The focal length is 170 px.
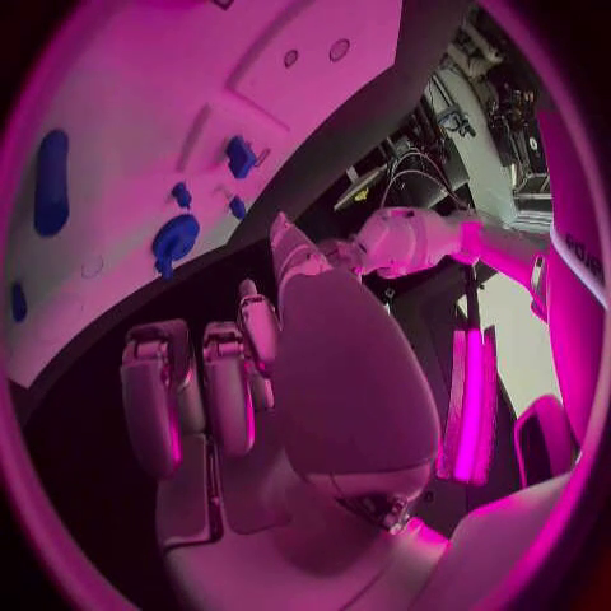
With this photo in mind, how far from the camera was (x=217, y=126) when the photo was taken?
3.79 inches

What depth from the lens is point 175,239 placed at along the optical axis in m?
0.163

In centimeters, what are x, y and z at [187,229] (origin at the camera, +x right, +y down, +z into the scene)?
(-13.4, -7.1, 17.1)

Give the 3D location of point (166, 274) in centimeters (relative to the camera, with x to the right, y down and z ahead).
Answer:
(-18.0, -3.2, 18.6)

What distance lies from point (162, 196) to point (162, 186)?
0.43 inches

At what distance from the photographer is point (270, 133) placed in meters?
0.147

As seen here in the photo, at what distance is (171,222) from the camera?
0.149 m

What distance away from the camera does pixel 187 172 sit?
113 millimetres

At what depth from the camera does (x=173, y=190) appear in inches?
4.75

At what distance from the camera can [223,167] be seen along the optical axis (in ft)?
0.468

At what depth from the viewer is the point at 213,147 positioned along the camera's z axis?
0.111m

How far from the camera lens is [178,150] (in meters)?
0.092

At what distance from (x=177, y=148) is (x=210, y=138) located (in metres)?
0.027

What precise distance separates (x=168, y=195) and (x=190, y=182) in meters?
0.024

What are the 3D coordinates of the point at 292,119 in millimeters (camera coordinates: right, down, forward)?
(-10, -165, 147)
